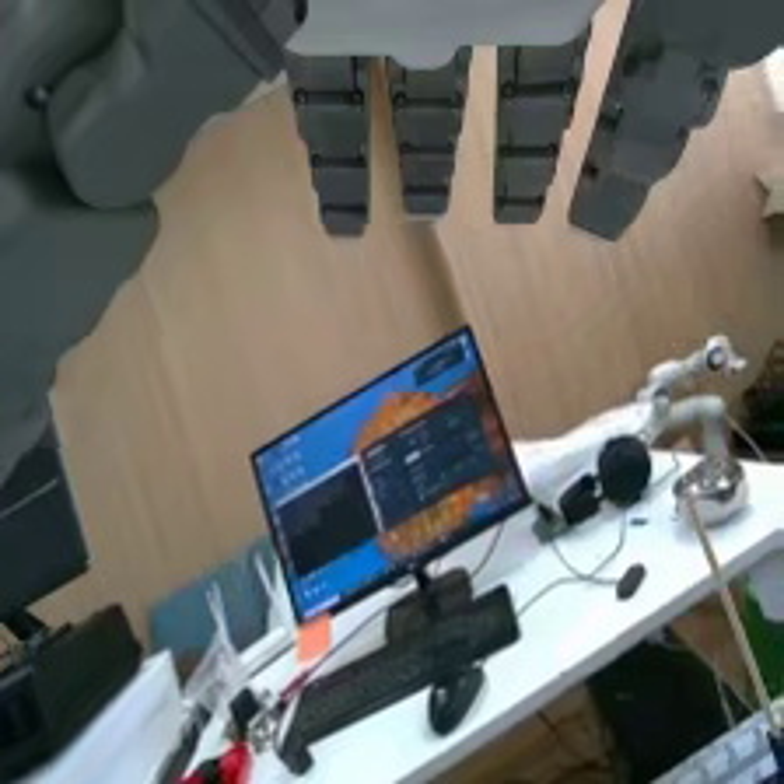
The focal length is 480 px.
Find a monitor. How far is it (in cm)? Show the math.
Pixel: (414, 463)
Opposite edges: (279, 545), (498, 414)
Size in the image = √((498 − 279)² + (545 − 414)²) = 255 px
True size ≈ 53.6 cm
Depth = focal length × true size ÷ size in the image = 480 × 53.6 ÷ 255 = 100.9 cm
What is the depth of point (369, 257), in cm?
282.4
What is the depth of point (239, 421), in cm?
272.4
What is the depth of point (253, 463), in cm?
110.9
